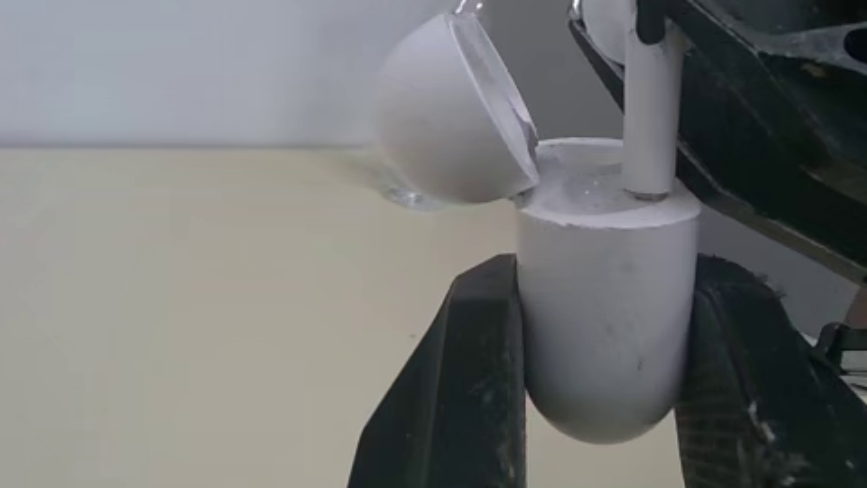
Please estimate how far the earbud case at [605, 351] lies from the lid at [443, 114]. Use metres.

My estimate is 0.030 m.

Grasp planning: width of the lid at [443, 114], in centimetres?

1.7 cm wide.

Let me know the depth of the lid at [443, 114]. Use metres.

Looks like 0.075 m.

